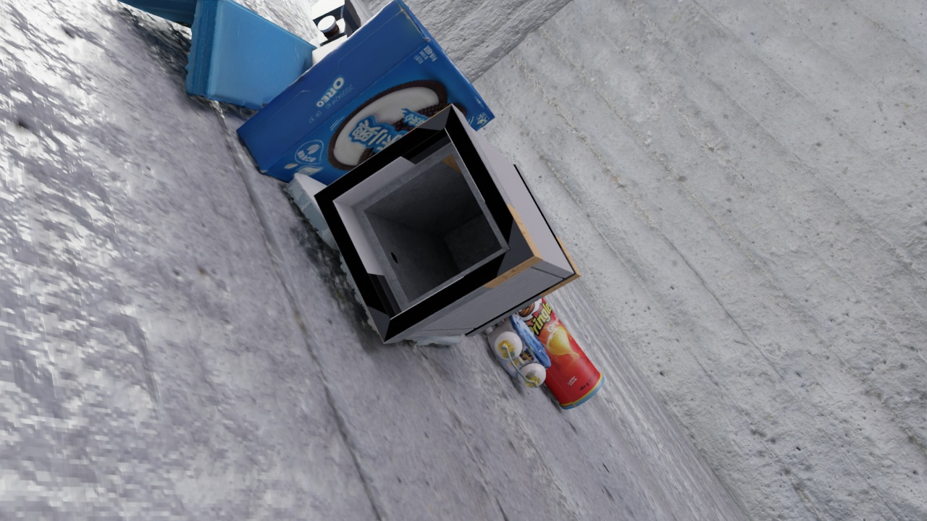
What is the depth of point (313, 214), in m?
0.659
